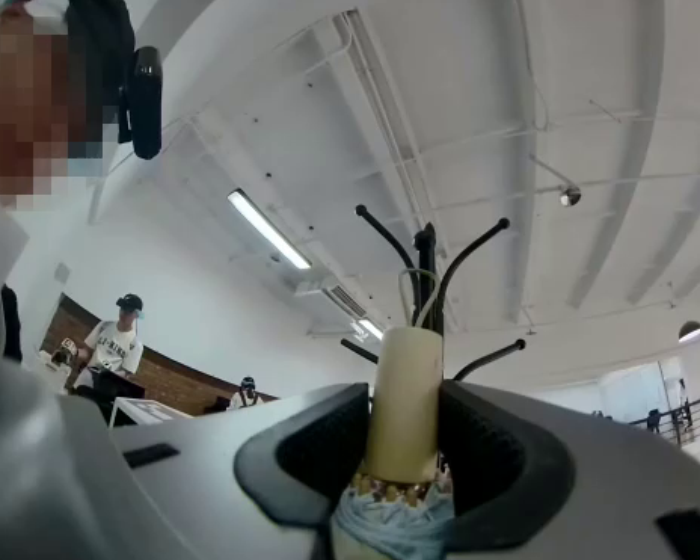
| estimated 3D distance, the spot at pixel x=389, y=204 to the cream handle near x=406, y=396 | 265 cm |
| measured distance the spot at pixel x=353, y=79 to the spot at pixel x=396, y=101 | 40 cm |
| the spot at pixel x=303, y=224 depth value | 304 cm |
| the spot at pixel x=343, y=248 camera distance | 328 cm |
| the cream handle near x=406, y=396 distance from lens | 9 cm |
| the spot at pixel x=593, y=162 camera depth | 134 cm |
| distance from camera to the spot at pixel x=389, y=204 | 254 cm |
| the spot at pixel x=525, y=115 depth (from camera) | 136 cm |
